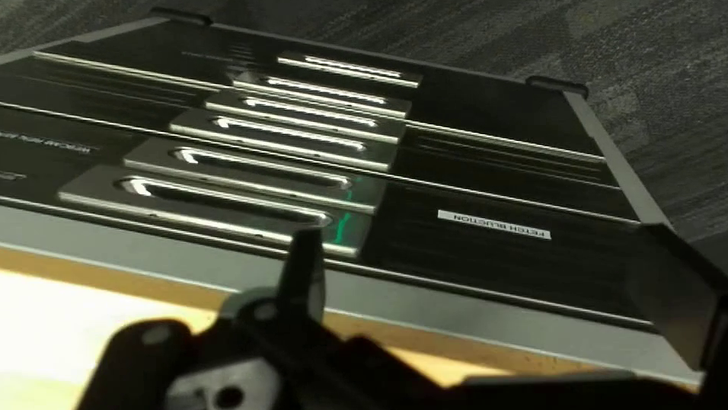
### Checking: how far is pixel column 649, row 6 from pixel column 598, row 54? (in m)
About 0.125 metres.

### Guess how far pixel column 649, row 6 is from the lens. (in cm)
About 109.0 centimetres.

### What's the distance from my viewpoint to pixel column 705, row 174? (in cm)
About 120.3 centimetres.

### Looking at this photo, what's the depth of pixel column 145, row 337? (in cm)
About 10.4 centimetres.

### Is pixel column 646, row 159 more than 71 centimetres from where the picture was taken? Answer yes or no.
Yes.

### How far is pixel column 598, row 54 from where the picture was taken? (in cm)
About 114.3 centimetres.

